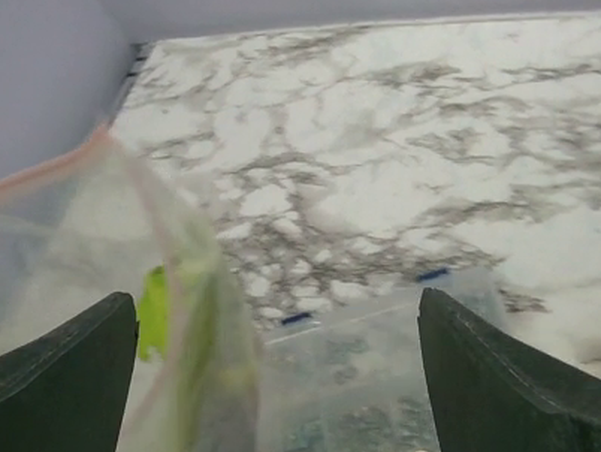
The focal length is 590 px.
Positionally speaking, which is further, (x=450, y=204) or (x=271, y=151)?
(x=271, y=151)

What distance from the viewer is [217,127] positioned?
69.7 cm

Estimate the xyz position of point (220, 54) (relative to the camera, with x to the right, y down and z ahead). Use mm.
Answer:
(-105, -224, 768)

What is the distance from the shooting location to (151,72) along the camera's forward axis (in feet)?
2.620

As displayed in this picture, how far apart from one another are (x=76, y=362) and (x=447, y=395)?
7.4 centimetres

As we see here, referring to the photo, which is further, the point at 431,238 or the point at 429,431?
the point at 431,238

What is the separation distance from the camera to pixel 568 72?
1.865 feet

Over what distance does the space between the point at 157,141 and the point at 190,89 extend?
8.5cm

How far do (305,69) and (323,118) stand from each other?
0.086m

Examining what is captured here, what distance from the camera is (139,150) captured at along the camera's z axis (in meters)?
0.724

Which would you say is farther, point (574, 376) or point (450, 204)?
point (450, 204)

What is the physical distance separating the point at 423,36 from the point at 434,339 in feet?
1.929

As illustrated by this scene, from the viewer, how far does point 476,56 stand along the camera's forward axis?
619 mm

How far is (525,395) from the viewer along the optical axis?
8.2cm

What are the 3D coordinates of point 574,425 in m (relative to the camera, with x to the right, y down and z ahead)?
(0.032, 0.023, 0.067)

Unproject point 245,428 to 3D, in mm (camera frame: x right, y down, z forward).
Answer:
(-44, 162, 467)

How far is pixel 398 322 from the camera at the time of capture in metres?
0.494

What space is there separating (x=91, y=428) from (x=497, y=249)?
438 millimetres

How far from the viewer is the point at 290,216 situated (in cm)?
59.4

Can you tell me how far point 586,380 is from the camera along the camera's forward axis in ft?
0.291

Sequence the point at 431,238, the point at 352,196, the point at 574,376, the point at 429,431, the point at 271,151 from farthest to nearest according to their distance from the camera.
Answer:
the point at 271,151 → the point at 352,196 → the point at 431,238 → the point at 429,431 → the point at 574,376

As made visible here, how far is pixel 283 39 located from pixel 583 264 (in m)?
0.453

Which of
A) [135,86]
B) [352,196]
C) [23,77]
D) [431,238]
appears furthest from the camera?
[135,86]
